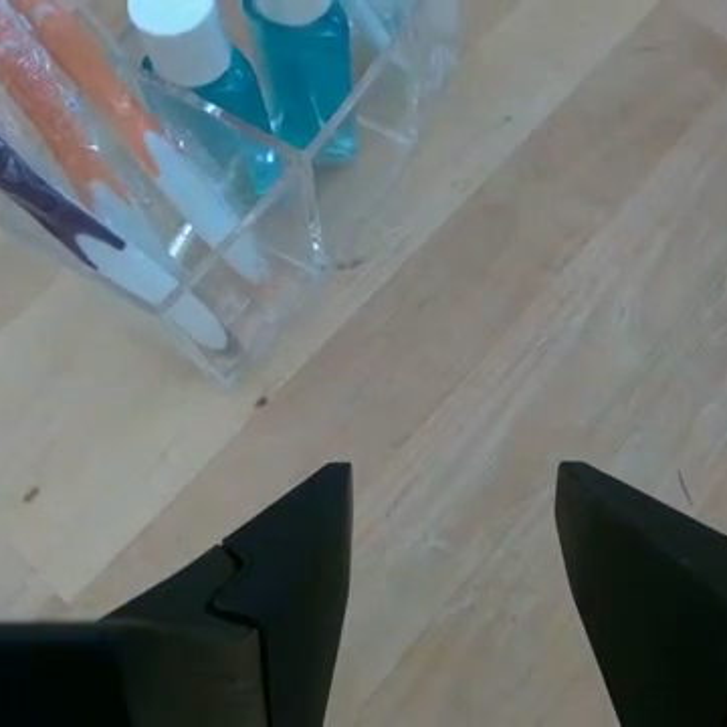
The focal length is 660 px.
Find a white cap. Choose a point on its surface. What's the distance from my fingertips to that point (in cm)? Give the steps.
Where the fingertips would meet: pixel (451, 484), depth ≈ 11.0 cm
White cap: pixel (190, 51), depth ≈ 17.2 cm
Ahead = object depth - fingertip depth = 17.2 - 11.0 = 6.2 cm
Right of the fingertips ≈ -6.3 cm
Down from the fingertips ≈ -10.4 cm
Distance = √(ahead² + right² + down²) = √(6.2² + (-6.3)² + (-10.4)²) = 13.6 cm
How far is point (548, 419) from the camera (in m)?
0.24
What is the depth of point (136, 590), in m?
0.22
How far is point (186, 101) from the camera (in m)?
0.18
